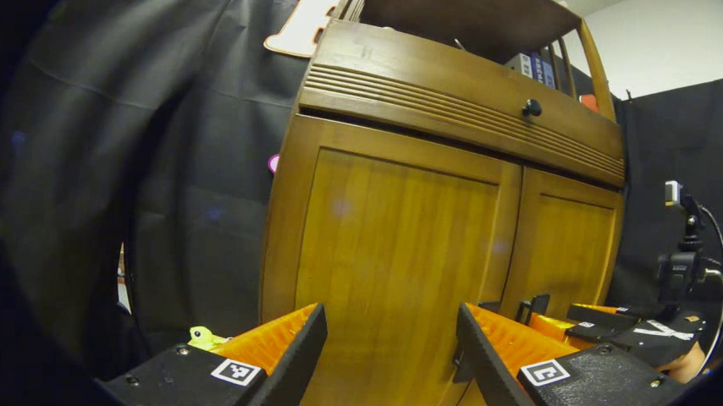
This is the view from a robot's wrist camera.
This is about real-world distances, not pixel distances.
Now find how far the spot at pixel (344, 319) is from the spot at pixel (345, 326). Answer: about 0.010 m
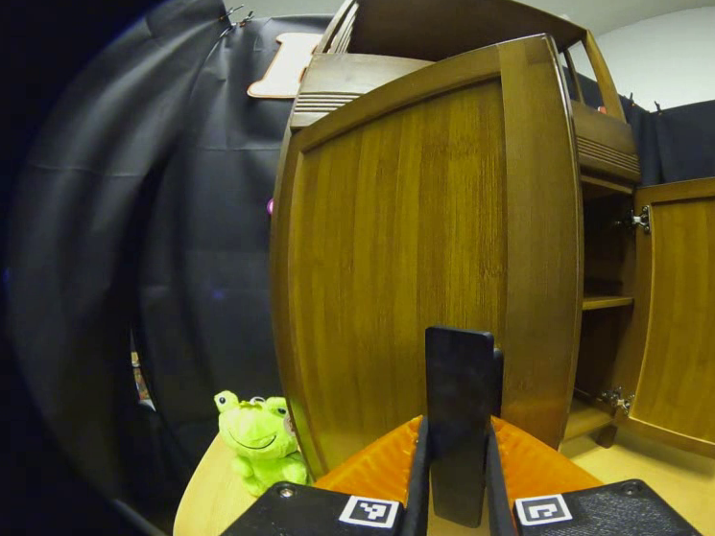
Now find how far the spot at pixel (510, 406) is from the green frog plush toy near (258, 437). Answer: about 0.427 m
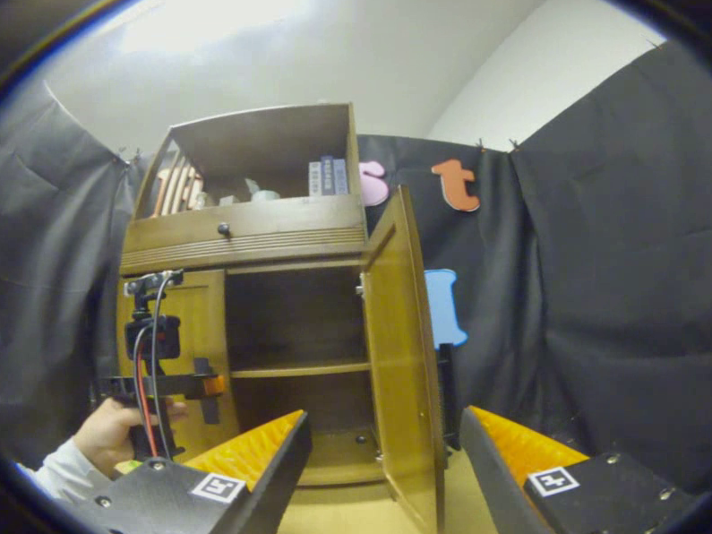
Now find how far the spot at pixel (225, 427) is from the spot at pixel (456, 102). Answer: about 2.675 m
